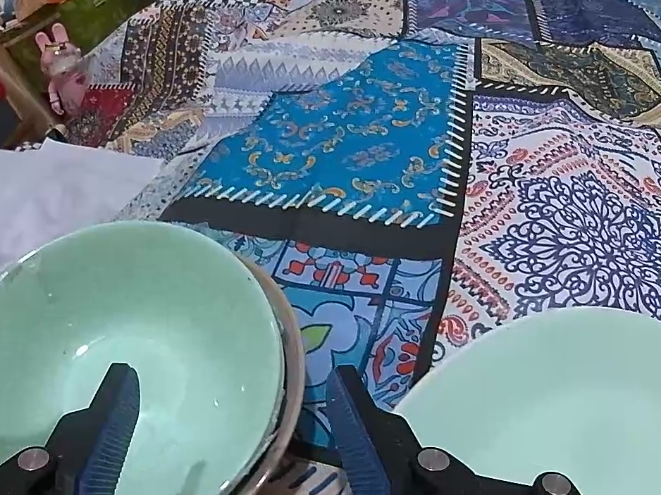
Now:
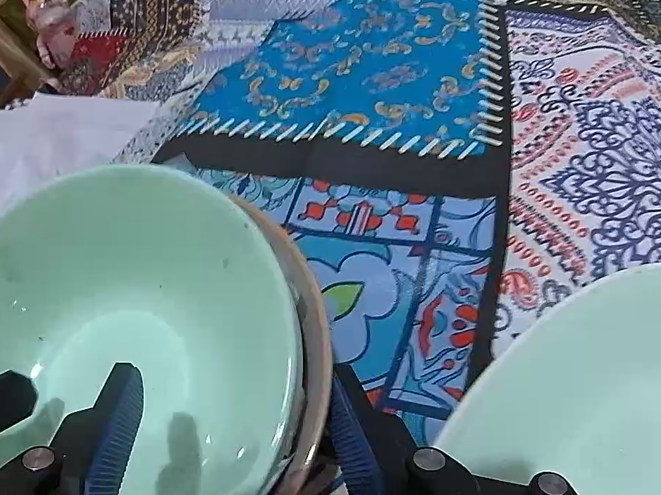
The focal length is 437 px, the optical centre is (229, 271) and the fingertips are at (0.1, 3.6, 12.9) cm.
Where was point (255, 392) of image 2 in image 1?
[242, 400]
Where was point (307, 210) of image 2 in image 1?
[290, 266]
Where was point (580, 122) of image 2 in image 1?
[521, 196]
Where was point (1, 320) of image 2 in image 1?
[29, 336]
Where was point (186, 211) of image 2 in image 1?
[196, 261]
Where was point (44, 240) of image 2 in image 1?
[75, 279]
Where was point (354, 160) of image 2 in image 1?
[331, 227]
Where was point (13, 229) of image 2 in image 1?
[49, 264]
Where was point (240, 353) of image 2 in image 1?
[232, 372]
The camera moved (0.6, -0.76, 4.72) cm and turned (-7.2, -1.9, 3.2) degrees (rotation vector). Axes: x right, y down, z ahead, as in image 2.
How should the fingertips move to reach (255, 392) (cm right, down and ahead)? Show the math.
Same point in image 1: (242, 400)
Lens distortion: small
Without the rotation = (242, 400) rotated by (7.2, 1.9, -3.2) degrees = (261, 341)
Parallax in y = 341 - 392 = -51 px
Pixels from centre = 341 - 271 = 70 px
Depth = (focal length * move down - pixels from centre * move ahead) / parallax = (437 * (-0.76) - 70 * 4.72) / (-51) = (-332.12 - 330.4) / (-51) = -662.52 / (-51) = 13.0 cm
Right of the camera = (x - centre x) * depth / focal length = (255 - 229) * 13.0 / 437 = 0.8 cm
Down from the camera = (y - centre y) * depth / focal length = (392 - 271) * 13.0 / 437 = 3.6 cm
From the fingertips = (right, down, depth) - fingertips = (0.8, 3.6, 13.0) - (0.1, 3.6, 12.9) = (0.7, 0.0, 0.1) cm
Between the fingers? yes
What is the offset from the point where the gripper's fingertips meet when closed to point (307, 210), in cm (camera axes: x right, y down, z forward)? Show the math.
Same point in image 1: (290, 266)
Lens distortion: small
Without the rotation = (290, 266) rotated by (7.2, 1.9, -3.2) degrees = (304, 207)
Parallax in x = 304 - 307 = -3 px, too small to triangulate
Depth: about 19.8 cm
Right of the camera = (x - centre x) * depth / focal length = (307 - 229) * 19.8 / 437 = 3.5 cm
Down from the camera = (y - centre y) * depth / focal length = (210 - 271) * 19.8 / 437 = -2.8 cm
From the fingertips = (right, down, depth) - fingertips = (3.5, -2.8, 19.8) - (0.1, 3.6, 12.9) = (3.4, -6.4, 6.9) cm
Between the fingers? no
